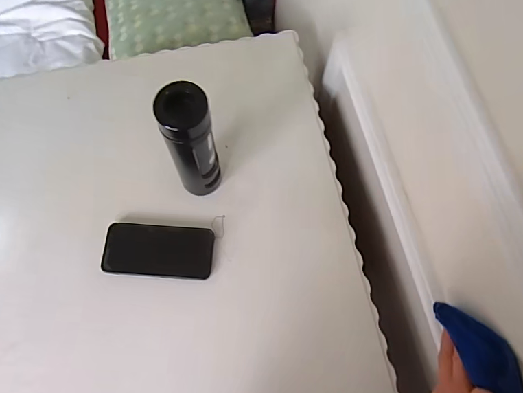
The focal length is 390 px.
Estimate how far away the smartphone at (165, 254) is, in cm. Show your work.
Edges: (103, 248), (213, 255)
Physical size across the line of sight ≈ 16.9 cm
Apparent size = √((213 - 103)² + (255 - 248)²) = 110 px
Distance from the camera = focal length × physical size / apparent size = 390 × 16.9 / 110 = 59.9 cm
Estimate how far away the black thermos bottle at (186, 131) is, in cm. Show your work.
Edges: (172, 82), (210, 193)
Physical size across the line of sight ≈ 16.3 cm
Apparent size = √((210 - 172)² + (193 - 82)²) = 117 px
Distance from the camera = focal length × physical size / apparent size = 390 × 16.3 / 117 = 54.3 cm
